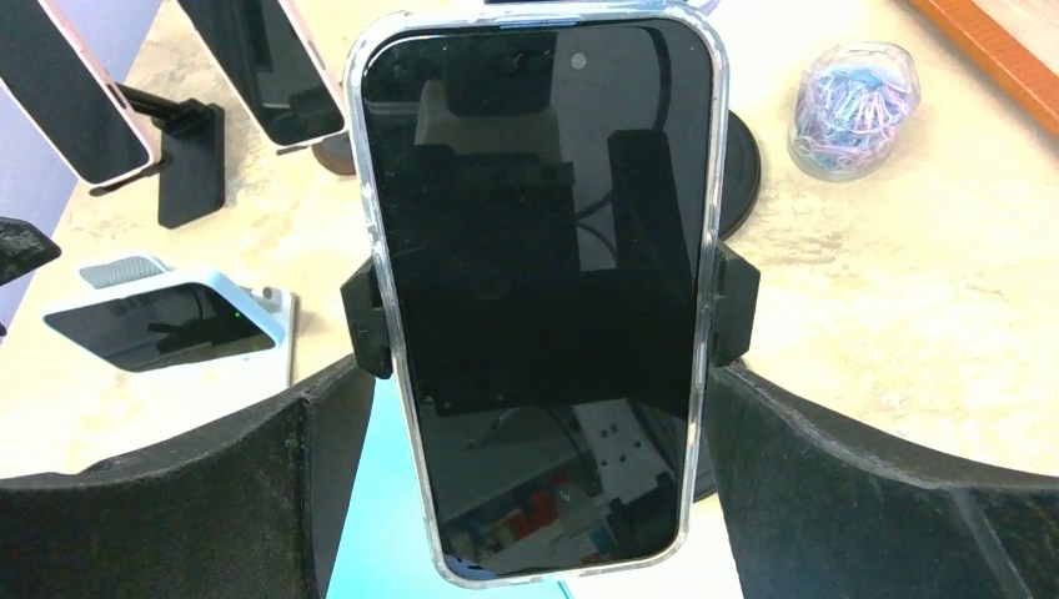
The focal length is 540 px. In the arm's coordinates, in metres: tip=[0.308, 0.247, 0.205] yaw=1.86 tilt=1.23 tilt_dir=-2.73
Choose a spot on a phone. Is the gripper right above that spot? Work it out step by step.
Phone: at (538, 111)
Where the gripper would land: (533, 363)
Offset right in the image ~ 0.021 m
Offset up in the image ~ 0.038 m
Image right, in the arm's axes = (cos(yaw), sin(yaw)) = (cos(1.86), sin(1.86)) = (-0.285, 0.958)
Image up, in the arm's axes = (-sin(yaw), cos(yaw)) = (-0.958, -0.285)
Move = offset right * image right + offset up * image up = 0.021 * (-0.285, 0.958) + 0.038 * (-0.958, -0.285) = (-0.042, 0.009) m
Goal = tip + move = (0.308, 0.247) + (-0.042, 0.009) = (0.266, 0.256) m
Distance to move = sqrt((-0.042)**2 + 0.009**2) = 0.043 m
Lined up (within 0.02 m)? 0.043 >= 0.02, so no
